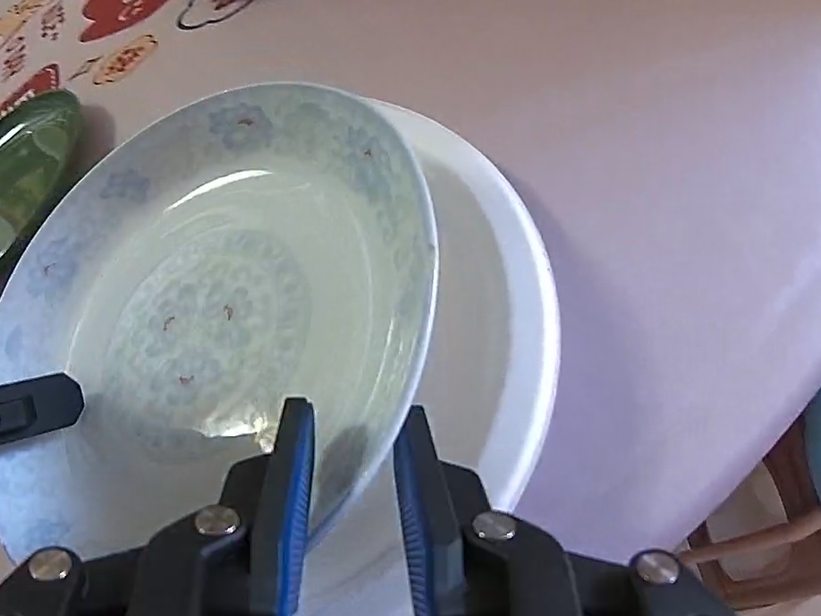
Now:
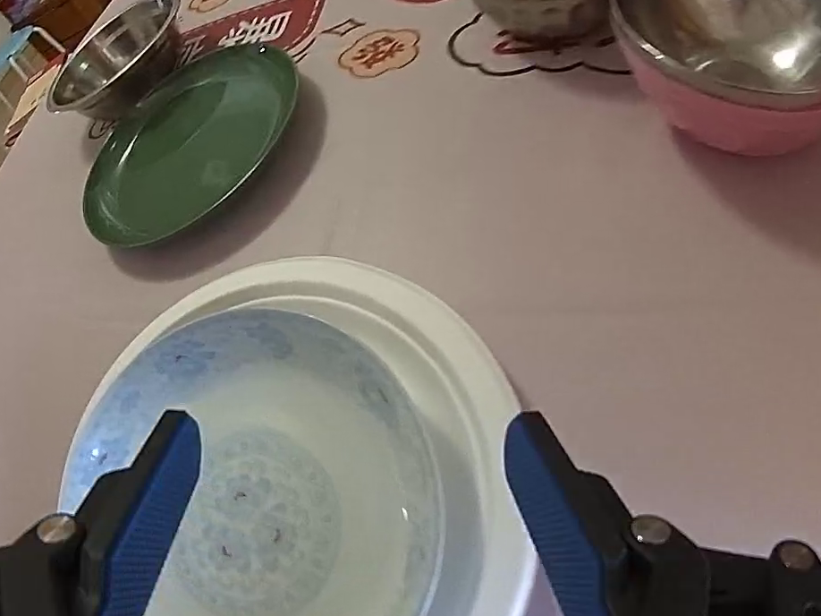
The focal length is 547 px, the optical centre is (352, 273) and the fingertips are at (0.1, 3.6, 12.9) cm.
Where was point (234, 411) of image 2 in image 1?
[126, 275]
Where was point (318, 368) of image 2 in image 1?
[181, 170]
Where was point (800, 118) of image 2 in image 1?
out of view
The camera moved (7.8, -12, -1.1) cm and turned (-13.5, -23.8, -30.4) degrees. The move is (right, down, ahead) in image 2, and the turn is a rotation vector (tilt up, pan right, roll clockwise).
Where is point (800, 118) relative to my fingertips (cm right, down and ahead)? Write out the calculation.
Same point in image 1: out of view, so can't triangulate
Depth: about 14.2 cm
Right of the camera: about 16.2 cm
Down from the camera: about -5.6 cm
Offset = (right, down, depth) - fingertips = (16.2, -5.6, 14.2) - (0.1, 3.6, 12.9) = (16.1, -9.2, 1.3) cm
Between the fingers? no
